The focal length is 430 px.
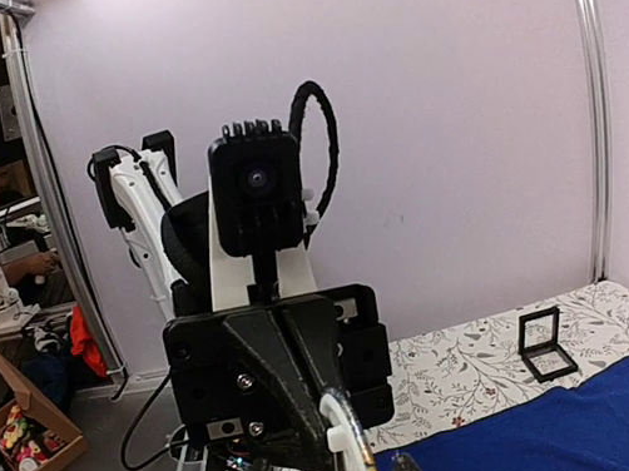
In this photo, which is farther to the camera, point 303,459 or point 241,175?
point 241,175

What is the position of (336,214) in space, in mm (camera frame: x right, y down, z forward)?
(37, -35, 722)

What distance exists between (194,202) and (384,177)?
1.650ft

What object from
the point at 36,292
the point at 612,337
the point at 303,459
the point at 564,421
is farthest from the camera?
the point at 36,292

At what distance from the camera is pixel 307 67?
0.643 metres

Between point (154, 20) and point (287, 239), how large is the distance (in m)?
0.598

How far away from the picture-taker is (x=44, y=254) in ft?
2.501

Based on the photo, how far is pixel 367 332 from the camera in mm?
196

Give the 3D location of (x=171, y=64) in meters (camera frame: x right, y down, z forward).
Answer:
(-0.229, -0.274, 0.621)

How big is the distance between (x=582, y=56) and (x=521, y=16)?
6.05 inches

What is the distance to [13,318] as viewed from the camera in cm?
107.4

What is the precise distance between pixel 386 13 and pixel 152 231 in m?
0.511

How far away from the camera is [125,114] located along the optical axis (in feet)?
2.088

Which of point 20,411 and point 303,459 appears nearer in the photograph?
point 303,459

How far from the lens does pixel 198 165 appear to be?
0.672 metres

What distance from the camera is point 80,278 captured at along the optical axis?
2.252ft

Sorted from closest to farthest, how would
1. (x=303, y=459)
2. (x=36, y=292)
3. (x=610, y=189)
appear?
(x=303, y=459), (x=610, y=189), (x=36, y=292)

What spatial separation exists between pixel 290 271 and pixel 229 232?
0.044 m

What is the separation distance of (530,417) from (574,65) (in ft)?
2.085

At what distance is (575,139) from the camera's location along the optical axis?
71.5 cm

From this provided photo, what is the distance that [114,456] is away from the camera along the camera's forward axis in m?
0.554

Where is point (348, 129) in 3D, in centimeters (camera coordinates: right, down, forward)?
(5.5, -17.2, 68.0)

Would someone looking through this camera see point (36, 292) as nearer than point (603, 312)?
No
